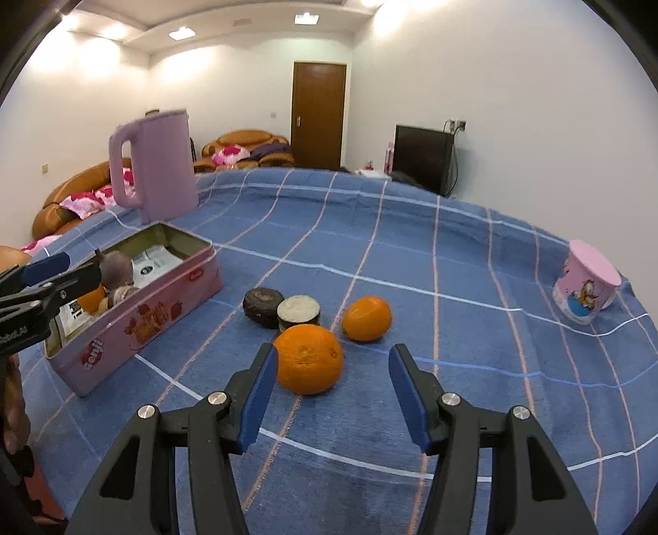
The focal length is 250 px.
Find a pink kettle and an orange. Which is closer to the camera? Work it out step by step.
Pink kettle: at (165, 184), depth: about 37.0 cm
Orange: at (309, 350), depth: about 14.6 cm
Comparison: 14.6 < 37.0
Closer to the camera: orange
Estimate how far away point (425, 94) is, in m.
1.511
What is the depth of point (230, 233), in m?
0.345
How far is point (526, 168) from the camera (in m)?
0.840
